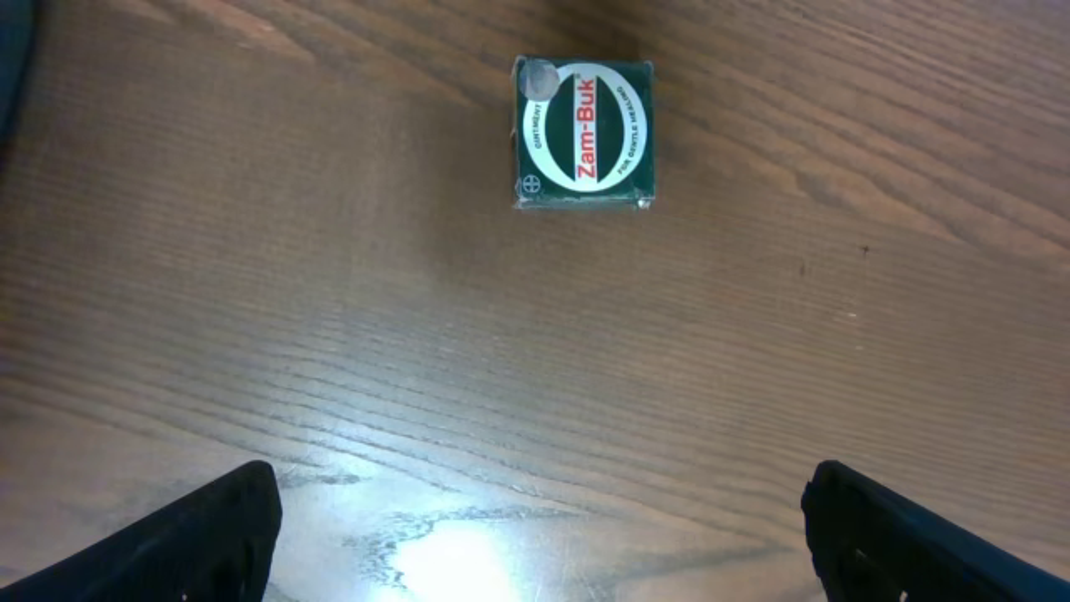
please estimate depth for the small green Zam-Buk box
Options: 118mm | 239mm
239mm
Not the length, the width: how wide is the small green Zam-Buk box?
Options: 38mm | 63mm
63mm
